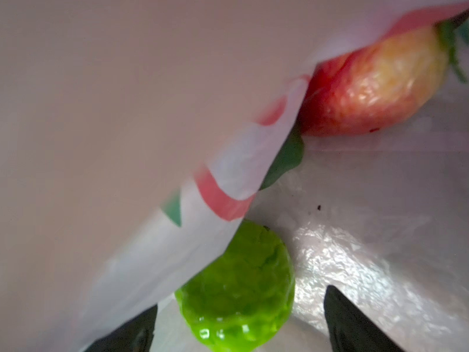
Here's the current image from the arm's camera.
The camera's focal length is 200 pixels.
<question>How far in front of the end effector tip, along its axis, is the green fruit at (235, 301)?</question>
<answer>0.9 cm</answer>
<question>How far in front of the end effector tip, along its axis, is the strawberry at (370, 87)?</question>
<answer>3.0 cm</answer>
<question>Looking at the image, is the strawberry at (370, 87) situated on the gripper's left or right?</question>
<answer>Right</answer>
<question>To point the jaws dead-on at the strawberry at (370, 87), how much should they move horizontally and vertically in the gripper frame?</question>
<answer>5.7 cm right, 8.4 cm up</answer>
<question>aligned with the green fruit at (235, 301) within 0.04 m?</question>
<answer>Yes</answer>
